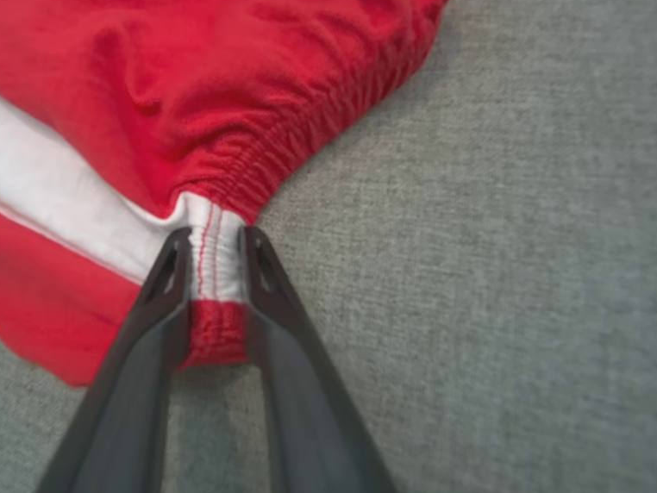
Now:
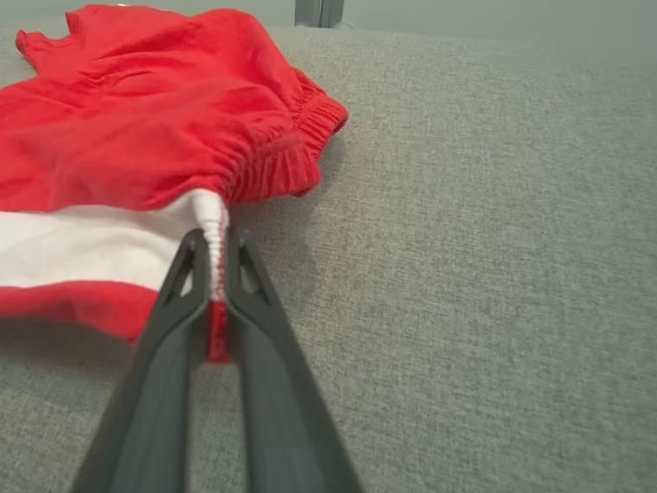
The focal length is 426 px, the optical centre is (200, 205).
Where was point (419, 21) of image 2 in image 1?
out of view
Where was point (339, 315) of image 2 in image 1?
out of view
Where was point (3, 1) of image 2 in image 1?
out of view
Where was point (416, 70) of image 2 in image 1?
out of view
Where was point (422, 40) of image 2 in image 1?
out of view
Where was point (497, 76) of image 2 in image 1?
out of view
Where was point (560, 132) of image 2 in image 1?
out of view
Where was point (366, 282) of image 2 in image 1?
out of view
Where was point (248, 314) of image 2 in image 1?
on the gripper
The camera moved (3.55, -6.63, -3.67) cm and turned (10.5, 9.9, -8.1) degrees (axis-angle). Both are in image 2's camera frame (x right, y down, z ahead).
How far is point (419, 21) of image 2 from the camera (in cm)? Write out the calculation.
Match in image 1: out of view, so can't triangulate
Depth by eye ≈ 57.1 cm
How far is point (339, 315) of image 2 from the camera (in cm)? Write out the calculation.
Match in image 1: out of view, so can't triangulate
Depth by eye ≈ 16.2 cm
